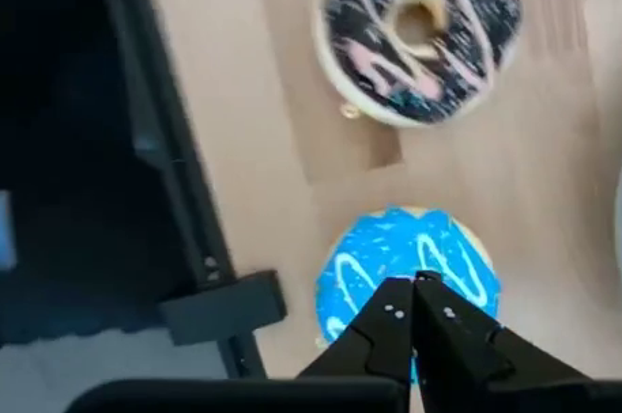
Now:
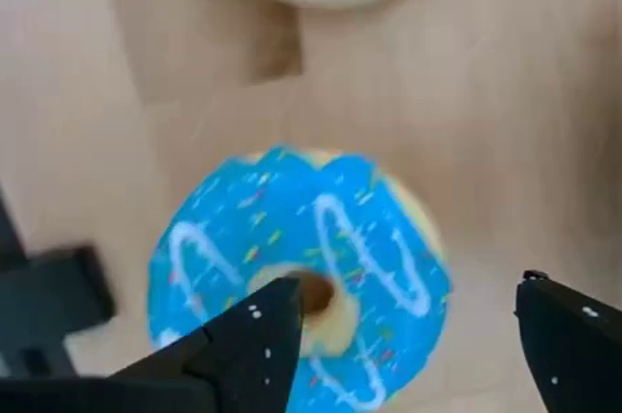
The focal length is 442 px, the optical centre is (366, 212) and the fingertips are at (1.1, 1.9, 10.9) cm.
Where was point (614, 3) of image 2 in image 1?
[595, 108]
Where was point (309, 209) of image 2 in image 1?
[414, 242]
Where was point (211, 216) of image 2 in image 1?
[359, 248]
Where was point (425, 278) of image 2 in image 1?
[483, 282]
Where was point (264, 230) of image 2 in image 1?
[389, 255]
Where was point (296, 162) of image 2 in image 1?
[405, 215]
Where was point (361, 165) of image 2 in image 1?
[441, 215]
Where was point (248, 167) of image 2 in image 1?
[378, 219]
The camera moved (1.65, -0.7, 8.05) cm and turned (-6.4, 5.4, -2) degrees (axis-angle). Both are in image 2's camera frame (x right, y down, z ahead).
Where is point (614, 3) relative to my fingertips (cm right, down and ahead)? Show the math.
In image 1: (595, 108)
Lens distortion: small
Without the rotation = (595, 108) rotated by (6.4, -5.4, 2) degrees = (555, 67)
Disparity in y = 67 - 3 = 64 px
Pixels from centre = 67 - 212 = -145 px
Depth = (focal length * move down - pixels from centre * move ahead) / disparity = (442 * (-0.7) - (-145) * 8.05) / 64 = (-309.4 - (-1167.25)) / 64 = 857.85 / 64 = 13.4 cm
Right of the camera ≈ 7.6 cm
Down from the camera ≈ -6.5 cm
Offset = (right, down, depth) - fingertips = (7.6, -6.5, 13.4) - (1.1, 1.9, 10.9) = (6.5, -8.4, 2.5) cm
Between the fingers? no
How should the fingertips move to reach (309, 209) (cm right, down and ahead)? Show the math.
In image 1: (414, 242)
Lens distortion: small
Without the rotation = (414, 242) rotated by (6.4, -5.4, 2) degrees = (372, 193)
Disparity in x = 372 - 309 = 63 px
Pixels from centre = 372 - 366 = 6 px
Depth = (focal length * move right - pixels from centre * move ahead) / disparity = (442 * 1.65 - 6 * 8.05) / 63 = (729.3 - 48.3) / 63 = 681 / 63 = 10.8 cm
Right of the camera = (x - centre x) * depth / focal length = (309 - 366) * 10.8 / 442 = -1.4 cm
Down from the camera = (y - centre y) * depth / focal length = (209 - 212) * 10.8 / 442 = -0.1 cm
Offset = (right, down, depth) - fingertips = (-1.4, -0.1, 10.8) - (1.1, 1.9, 10.9) = (-2.5, -2.0, -0.1) cm
Between the fingers? no
